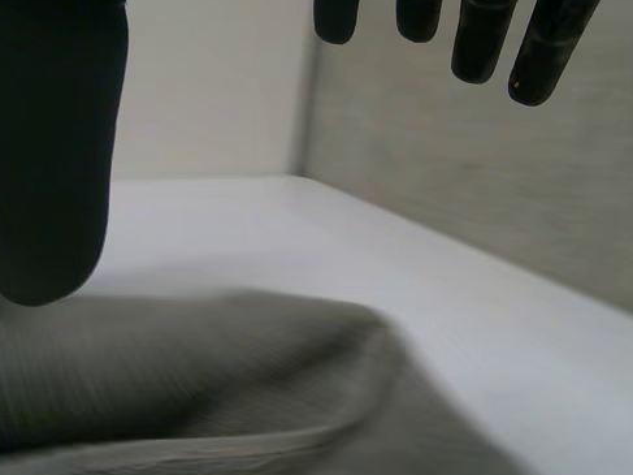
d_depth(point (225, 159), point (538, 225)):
26.9 cm.
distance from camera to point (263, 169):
91.1 cm.
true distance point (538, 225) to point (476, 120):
15.4 cm.
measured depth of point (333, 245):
59.6 cm.
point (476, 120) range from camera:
64.2 cm.
